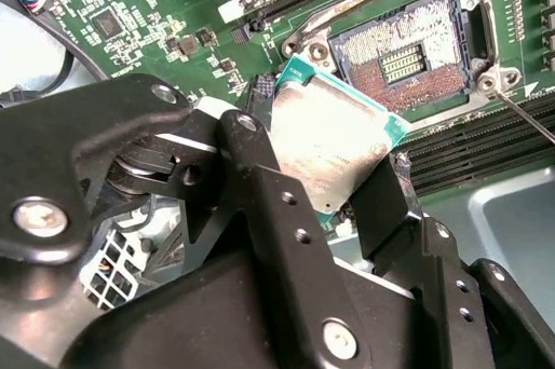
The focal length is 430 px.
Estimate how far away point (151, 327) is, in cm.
6.2
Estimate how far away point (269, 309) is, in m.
0.07
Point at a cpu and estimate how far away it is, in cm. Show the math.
Pixel: (324, 142)
Edges: (272, 108), (371, 172)
Span in pixels = √((371 − 272)² + (172 − 108)²) = 118 px
Actual span ≈ 4.2 cm
Depth = focal length × actual span ÷ span in pixels = 430 × 4.2 ÷ 118 = 15.3 cm
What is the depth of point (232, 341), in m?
0.07
